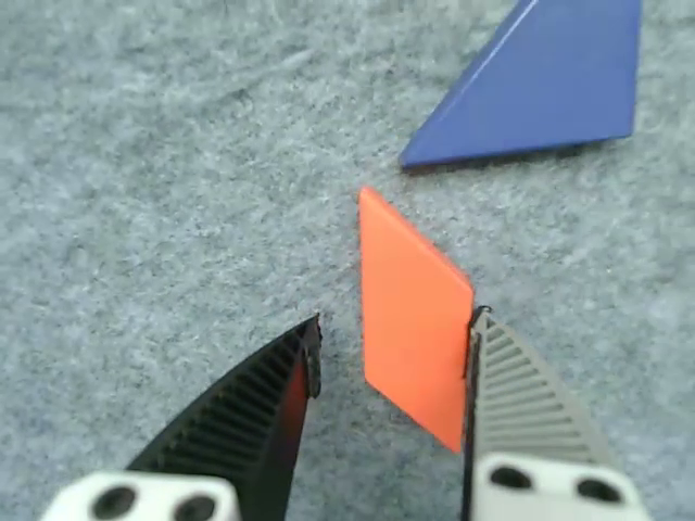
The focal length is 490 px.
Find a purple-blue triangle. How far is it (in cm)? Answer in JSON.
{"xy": [551, 84], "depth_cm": 9.5}
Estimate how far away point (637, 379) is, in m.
0.130
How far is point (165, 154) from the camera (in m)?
0.112
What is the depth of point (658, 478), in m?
0.142
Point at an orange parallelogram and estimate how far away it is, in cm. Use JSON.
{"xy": [416, 295], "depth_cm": 11.2}
